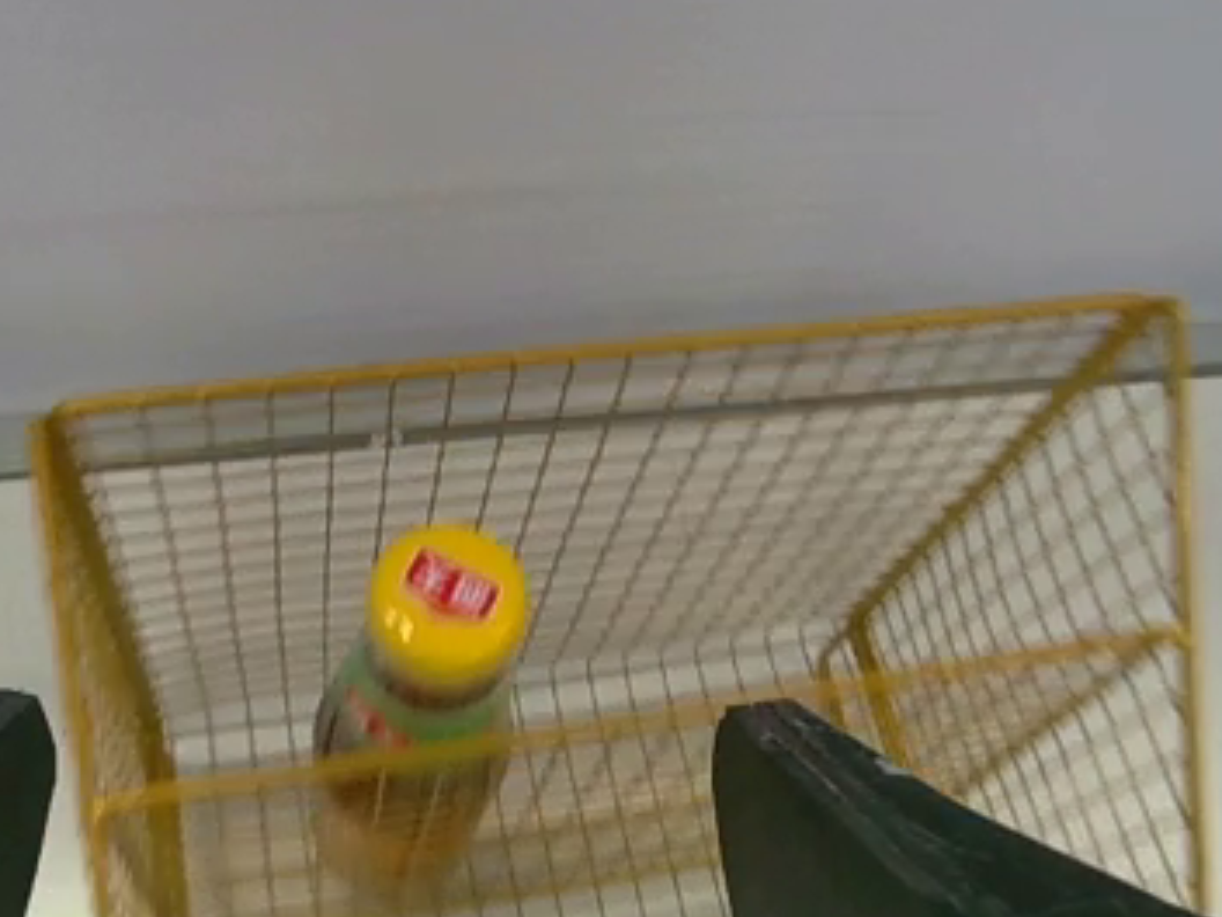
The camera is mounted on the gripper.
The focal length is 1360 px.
The yellow-green cap at (x=453, y=613) measures 3.2 cm across.
The distance between the lens and the yellow-green cap at (x=453, y=613) is 27.2 cm.
